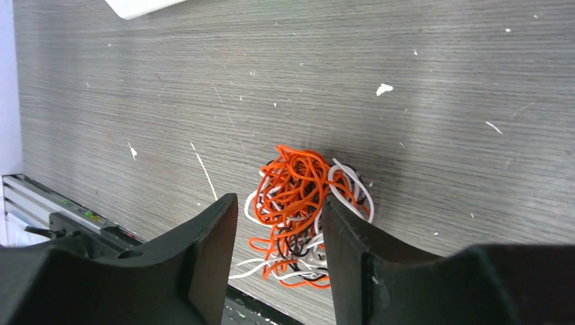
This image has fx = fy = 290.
distance camera to the spot at [274, 188] - 185 millimeters
d(the spot at [38, 68], the spot at [87, 198]) - 216 millimeters
the spot at [87, 198] camera depth - 403 millimeters
